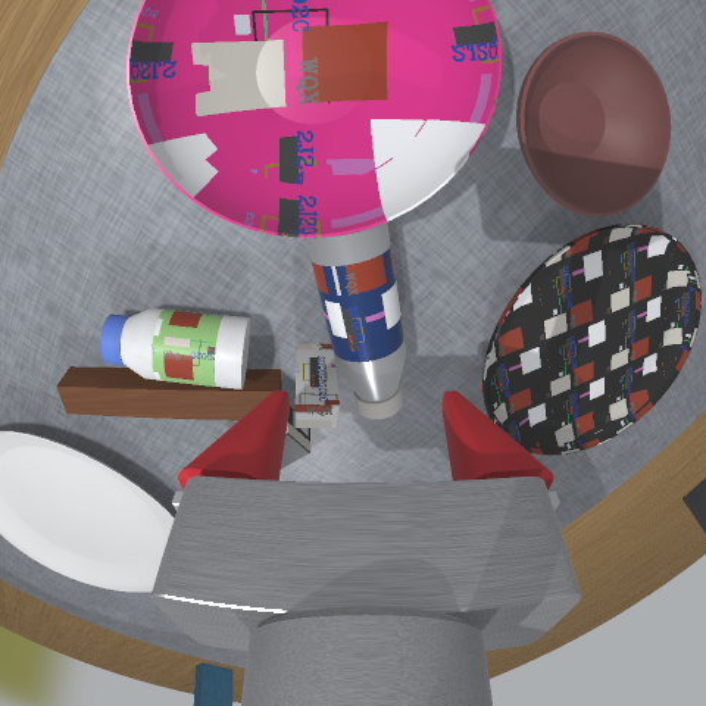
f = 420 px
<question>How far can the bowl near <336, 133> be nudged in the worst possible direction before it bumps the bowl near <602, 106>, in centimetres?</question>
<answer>2.8</answer>
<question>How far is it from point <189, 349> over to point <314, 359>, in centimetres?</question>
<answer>7.4</answer>
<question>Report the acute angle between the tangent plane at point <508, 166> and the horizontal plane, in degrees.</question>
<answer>0</answer>
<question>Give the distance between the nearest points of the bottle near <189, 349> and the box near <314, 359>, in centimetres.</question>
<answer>3.0</answer>
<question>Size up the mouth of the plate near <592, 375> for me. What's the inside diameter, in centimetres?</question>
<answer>20.1</answer>
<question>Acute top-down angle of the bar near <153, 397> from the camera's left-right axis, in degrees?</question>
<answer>4</answer>
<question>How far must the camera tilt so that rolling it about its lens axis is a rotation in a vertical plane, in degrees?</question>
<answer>57</answer>
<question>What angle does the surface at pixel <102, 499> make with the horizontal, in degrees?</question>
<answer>0</answer>
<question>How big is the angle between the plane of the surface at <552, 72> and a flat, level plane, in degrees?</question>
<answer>38</answer>
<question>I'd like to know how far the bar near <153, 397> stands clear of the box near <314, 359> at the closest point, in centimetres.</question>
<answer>1.1</answer>
